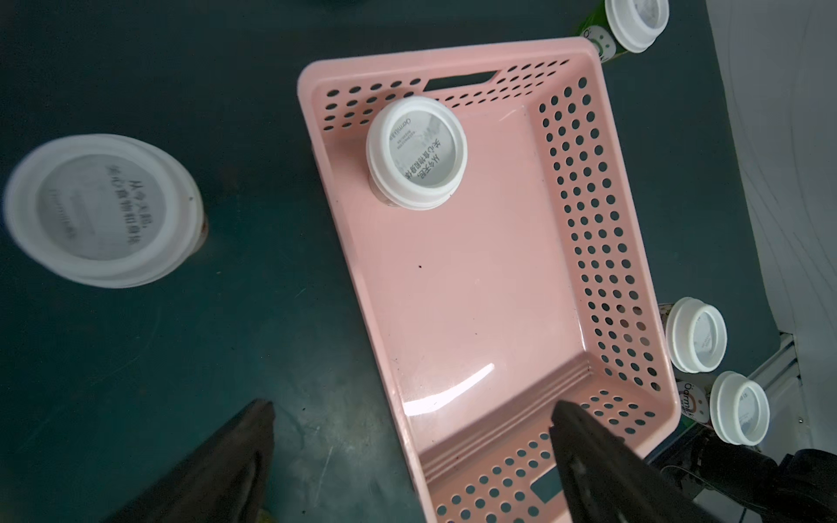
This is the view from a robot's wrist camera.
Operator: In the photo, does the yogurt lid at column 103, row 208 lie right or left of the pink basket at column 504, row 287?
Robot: Left.
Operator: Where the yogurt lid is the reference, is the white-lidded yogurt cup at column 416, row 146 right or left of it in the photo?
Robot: Right.
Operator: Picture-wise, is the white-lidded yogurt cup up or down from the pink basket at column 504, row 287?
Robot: Up.
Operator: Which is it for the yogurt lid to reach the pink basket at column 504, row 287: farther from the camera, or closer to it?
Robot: Farther.
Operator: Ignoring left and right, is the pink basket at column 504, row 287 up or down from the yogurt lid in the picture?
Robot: Down.
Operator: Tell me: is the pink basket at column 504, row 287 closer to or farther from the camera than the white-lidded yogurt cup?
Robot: Farther.
